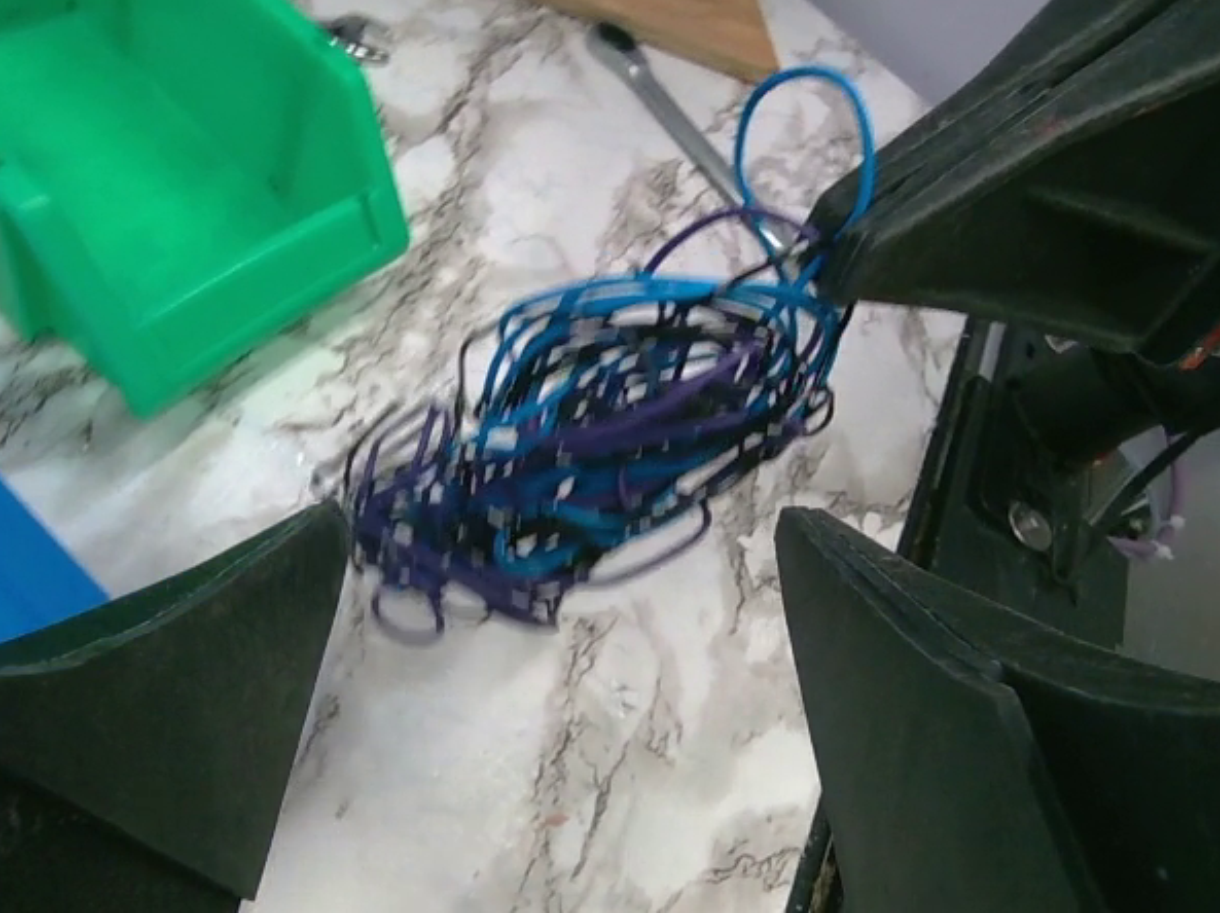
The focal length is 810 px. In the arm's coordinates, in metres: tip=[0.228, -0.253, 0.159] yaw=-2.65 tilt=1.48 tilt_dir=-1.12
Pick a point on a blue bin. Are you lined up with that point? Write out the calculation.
Blue bin: at (7, 582)
Spot straight below the gripper: (545, 552)
Error right in the picture ≈ -0.095 m
Error up in the picture ≈ -0.004 m
Picture right, in the arm's axes = (cos(yaw), sin(yaw)) = (cos(-2.65), sin(-2.65)) = (-0.882, -0.472)
Picture up, in the arm's axes = (-sin(yaw), cos(yaw)) = (0.472, -0.882)
Move = error right · picture right + error up · picture up = -0.095 · (-0.882, -0.472) + (-0.004) · (0.472, -0.882) = (0.082, 0.048) m
Goal = tip + move = (0.228, -0.253) + (0.082, 0.048) = (0.310, -0.205) m
Distance to move = √(0.082² + 0.048²) = 0.095 m
Lined up (within 0.02 m)? 0.095 ≥ 0.02, so no
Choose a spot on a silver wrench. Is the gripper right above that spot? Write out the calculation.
Silver wrench: at (616, 48)
Spot straight below the gripper: (545, 552)
Error right in the picture ≈ 0.070 m
Error up in the picture ≈ 0.387 m
Picture right, in the arm's axes = (cos(yaw), sin(yaw)) = (cos(-2.65), sin(-2.65)) = (-0.882, -0.472)
Picture up, in the arm's axes = (-sin(yaw), cos(yaw)) = (0.472, -0.882)
Move = error right · picture right + error up · picture up = 0.070 · (-0.882, -0.472) + 0.387 · (0.472, -0.882) = (0.121, -0.374) m
Goal = tip + move = (0.228, -0.253) + (0.121, -0.374) = (0.349, -0.627) m
Distance to move = √(0.121² + (-0.374)²) = 0.393 m
Lined up (within 0.02 m)? 0.393 ≥ 0.02, so no
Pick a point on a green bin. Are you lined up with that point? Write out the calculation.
Green bin: at (163, 163)
Spot straight below the gripper: (545, 552)
Error right in the picture ≈ -0.122 m
Error up in the picture ≈ 0.191 m
Picture right, in the arm's axes = (cos(yaw), sin(yaw)) = (cos(-2.65), sin(-2.65)) = (-0.882, -0.472)
Picture up, in the arm's axes = (-sin(yaw), cos(yaw)) = (0.472, -0.882)
Move = error right · picture right + error up · picture up = -0.122 · (-0.882, -0.472) + 0.191 · (0.472, -0.882) = (0.198, -0.111) m
Goal = tip + move = (0.228, -0.253) + (0.198, -0.111) = (0.426, -0.364) m
Distance to move = √(0.198² + (-0.111)²) = 0.227 m
Lined up (within 0.02 m)? 0.227 ≥ 0.02, so no
